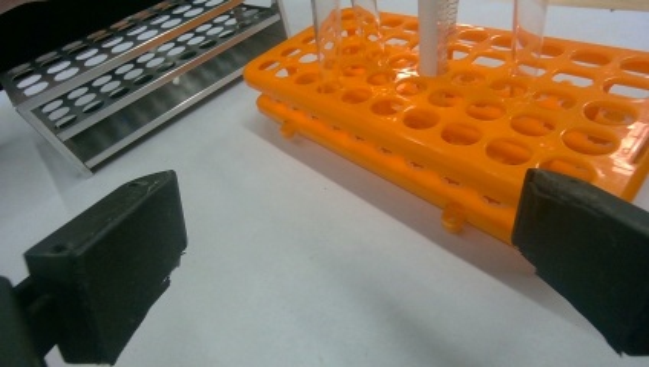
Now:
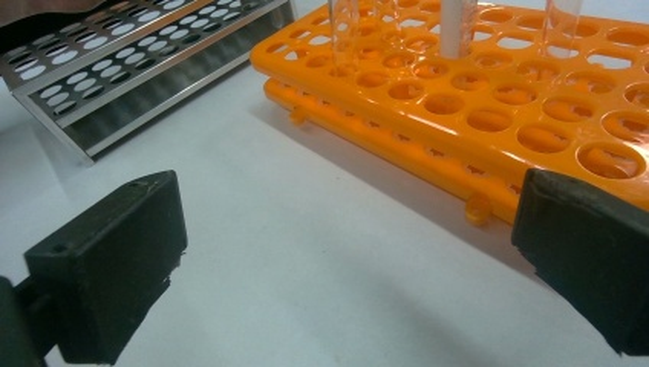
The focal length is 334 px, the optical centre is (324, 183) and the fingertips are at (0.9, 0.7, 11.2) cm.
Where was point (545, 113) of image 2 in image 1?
[512, 128]
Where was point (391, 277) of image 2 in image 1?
[373, 281]
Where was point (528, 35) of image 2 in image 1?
[501, 55]
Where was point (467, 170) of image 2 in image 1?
[444, 181]
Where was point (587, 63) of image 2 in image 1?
[552, 81]
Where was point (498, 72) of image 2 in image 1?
[471, 89]
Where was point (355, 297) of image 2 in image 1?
[340, 300]
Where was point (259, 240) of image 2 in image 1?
[250, 248]
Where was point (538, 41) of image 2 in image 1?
[509, 61]
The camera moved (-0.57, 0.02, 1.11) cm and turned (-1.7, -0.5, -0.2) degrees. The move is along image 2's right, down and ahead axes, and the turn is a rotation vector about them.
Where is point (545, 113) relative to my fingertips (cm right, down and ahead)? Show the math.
Match in image 1: (512, 128)
Lens distortion: small
Corrected for the turn = (512, 128) rotated by (1.7, 0.5, 0.2) degrees = (517, 118)
Shift in x = 517 − 545 = -28 px
Pixels from centre = 517 − 324 = 193 px
Depth = (focal length × move right − pixels from centre × move ahead) ÷ shift = (334 × (-0.57) − 193 × 1.11) ÷ (-28) = (-190.38 − 214.23) ÷ (-28) = -404.61 ÷ (-28) = 14.5 cm
Right of the camera ≈ 9.8 cm
Down from the camera ≈ -3.0 cm
Offset = (right, down, depth) − fingertips = (9.8, -3.0, 14.5) − (0.9, 0.7, 11.2) = (8.9, -3.7, 3.3) cm
Between the fingers? no
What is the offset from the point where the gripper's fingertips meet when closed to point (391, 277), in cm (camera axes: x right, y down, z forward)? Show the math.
Match in image 1: (373, 281)
Lens distortion: small
Corrected for the turn = (373, 281) rotated by (1.7, 0.5, 0.2) degrees = (375, 271)
Shift in x = 375 − 391 = -16 px
Pixels from centre = 375 − 324 = 51 px
Depth = (focal length × move right − pixels from centre × move ahead) ÷ shift = (334 × (-0.57) − 51 × 1.11) ÷ (-16) = (-190.38 − 56.61) ÷ (-16) = -246.99 ÷ (-16) = 15.4 cm
Right of the camera = (x − centre x) × depth ÷ focal length = (391 − 324) × 15.4 ÷ 334 = 3.1 cm
Down from the camera = (y − centre y) × depth ÷ focal length = (277 − 183) × 15.4 ÷ 334 = 4.3 cm
Offset = (right, down, depth) − fingertips = (3.1, 4.3, 15.4) − (0.9, 0.7, 11.2) = (2.2, 3.6, 4.2) cm
Between the fingers? no
